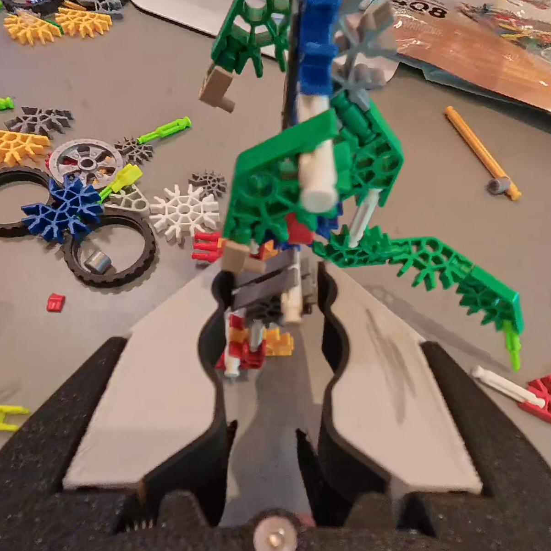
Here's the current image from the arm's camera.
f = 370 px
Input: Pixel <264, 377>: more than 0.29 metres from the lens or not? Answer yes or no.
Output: No
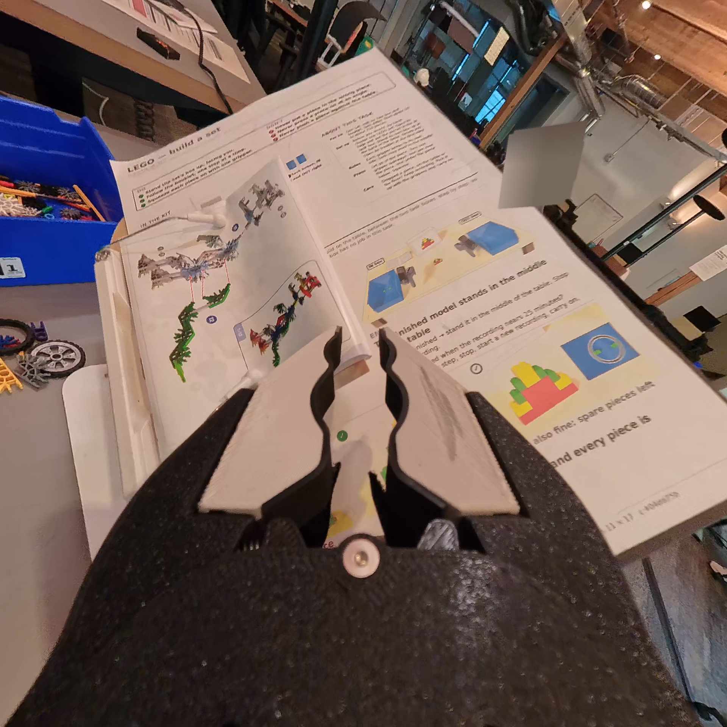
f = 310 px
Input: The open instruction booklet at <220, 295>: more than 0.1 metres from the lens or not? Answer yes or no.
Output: Yes
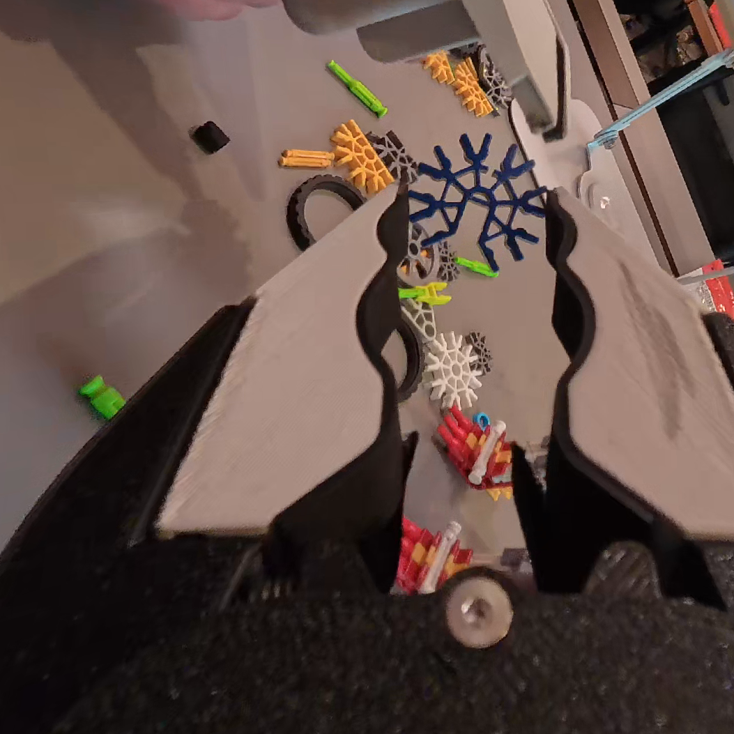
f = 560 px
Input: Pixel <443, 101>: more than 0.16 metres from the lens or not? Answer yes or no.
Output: Yes
